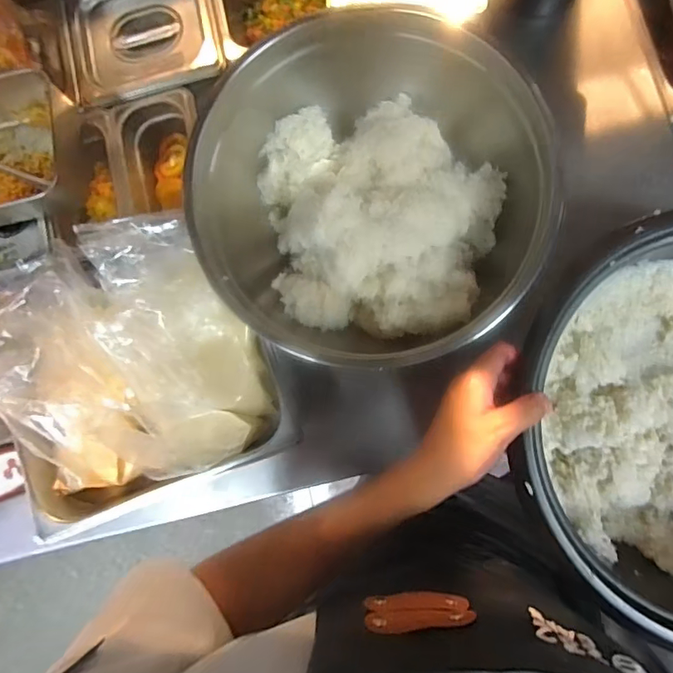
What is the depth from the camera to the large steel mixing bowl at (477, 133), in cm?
53.8
